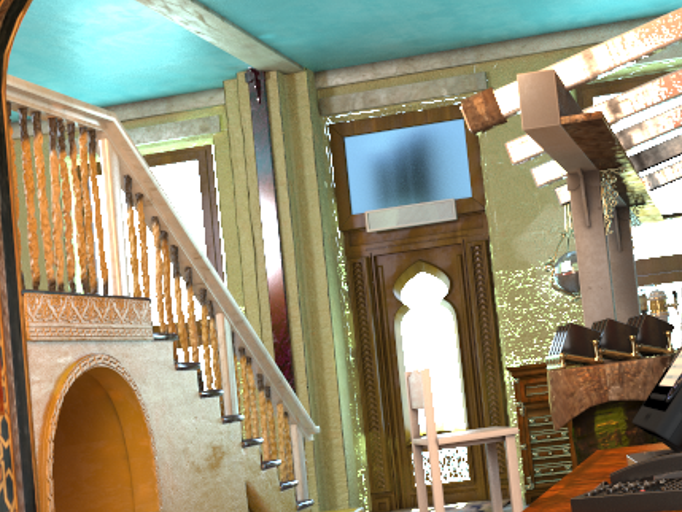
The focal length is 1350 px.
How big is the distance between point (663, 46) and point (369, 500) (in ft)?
26.4

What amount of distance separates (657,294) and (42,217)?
4311 mm

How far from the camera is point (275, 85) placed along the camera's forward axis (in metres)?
13.3

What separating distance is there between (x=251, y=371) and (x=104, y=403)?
7.30 ft

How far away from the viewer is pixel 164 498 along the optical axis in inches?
330

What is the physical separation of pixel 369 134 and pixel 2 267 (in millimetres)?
7180

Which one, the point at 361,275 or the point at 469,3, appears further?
the point at 361,275

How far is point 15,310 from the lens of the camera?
6985 millimetres

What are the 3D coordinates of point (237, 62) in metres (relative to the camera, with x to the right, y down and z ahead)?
(-0.96, -1.82, 12.99)

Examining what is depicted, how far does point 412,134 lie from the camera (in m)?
13.6

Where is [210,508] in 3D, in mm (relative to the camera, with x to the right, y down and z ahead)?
(-797, 1653, 9034)

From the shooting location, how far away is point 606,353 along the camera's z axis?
6550 millimetres

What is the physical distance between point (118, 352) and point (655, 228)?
645 centimetres

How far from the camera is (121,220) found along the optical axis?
8.47 metres

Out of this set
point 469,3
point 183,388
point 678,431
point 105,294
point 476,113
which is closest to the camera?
point 678,431

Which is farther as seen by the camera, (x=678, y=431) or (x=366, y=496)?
(x=366, y=496)

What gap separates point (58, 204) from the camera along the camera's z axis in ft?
25.5

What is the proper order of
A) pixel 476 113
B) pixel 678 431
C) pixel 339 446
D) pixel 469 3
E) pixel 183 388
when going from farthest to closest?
1. pixel 339 446
2. pixel 469 3
3. pixel 183 388
4. pixel 476 113
5. pixel 678 431

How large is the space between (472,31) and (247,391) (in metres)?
4.38

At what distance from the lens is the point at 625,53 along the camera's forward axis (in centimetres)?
636

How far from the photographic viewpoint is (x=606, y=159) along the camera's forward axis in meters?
7.29

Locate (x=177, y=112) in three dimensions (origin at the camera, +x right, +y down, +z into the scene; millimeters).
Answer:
(-1643, -1462, 14103)
